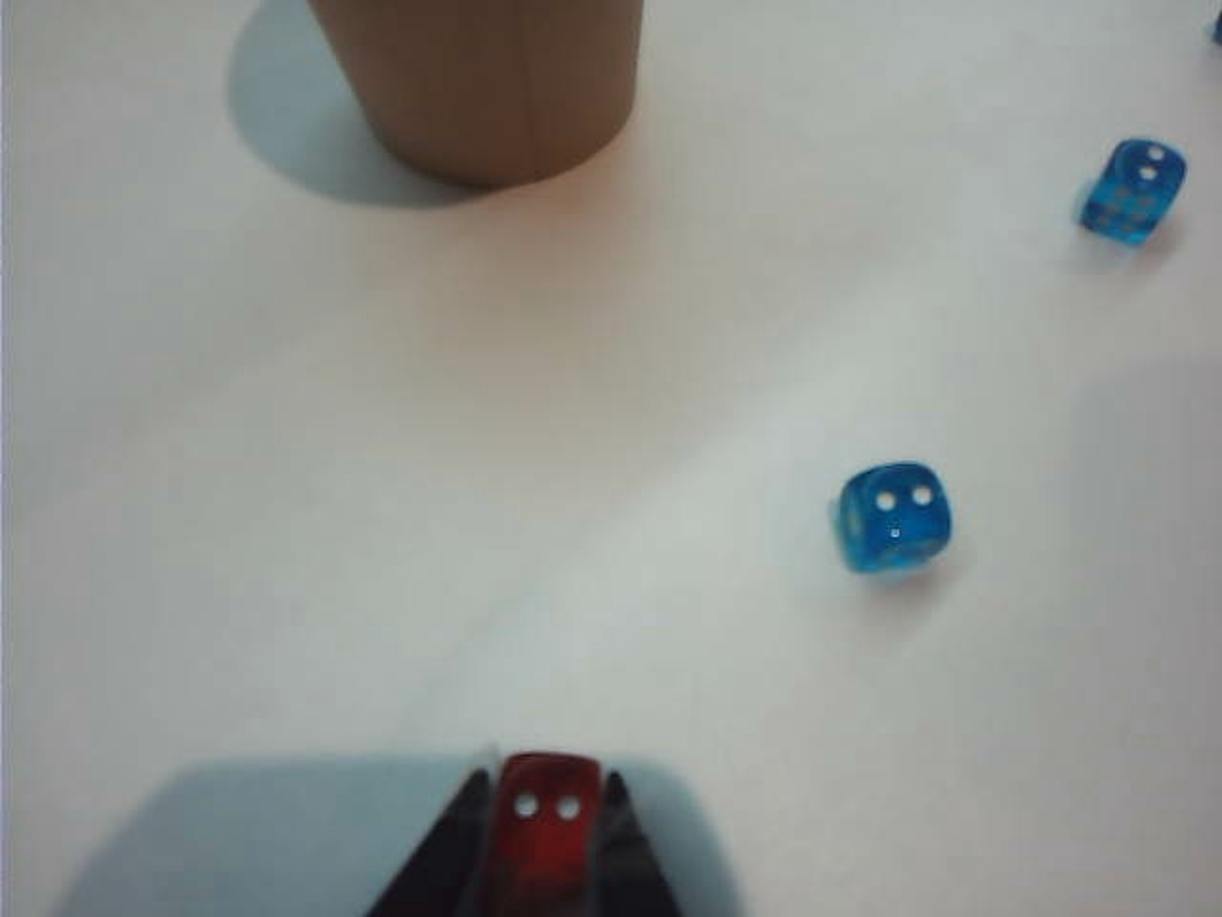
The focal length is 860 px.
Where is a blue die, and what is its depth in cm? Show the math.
Pixel: (892, 520)
Opposite edges: (839, 525), (948, 507)
Apparent size = sqrt((948 - 839)^2 + (525 - 507)^2) = 110 px
Real size: about 1.4 cm
Depth = focal length * real size / apparent size = 860 * 1.4 / 110 = 10.9 cm
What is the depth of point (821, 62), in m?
0.168
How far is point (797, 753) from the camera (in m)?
0.110
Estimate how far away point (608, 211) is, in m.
0.152
